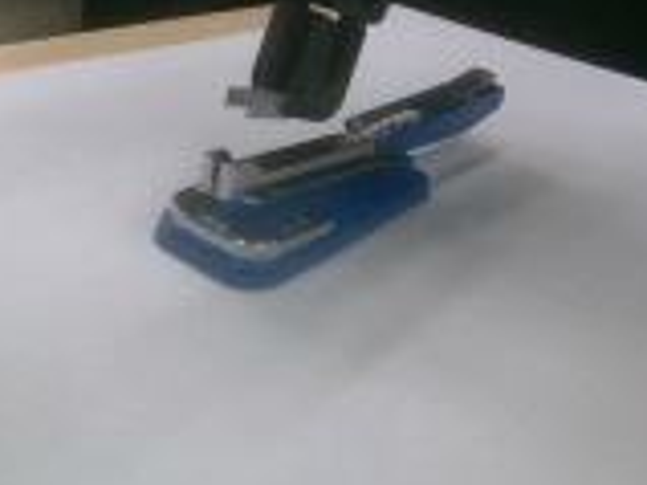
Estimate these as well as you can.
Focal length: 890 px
point (205,242) distance to camera: 0.325 m
line length point (351,144) to point (205,242): 0.088 m
viewer distance to point (531,478): 0.258 m
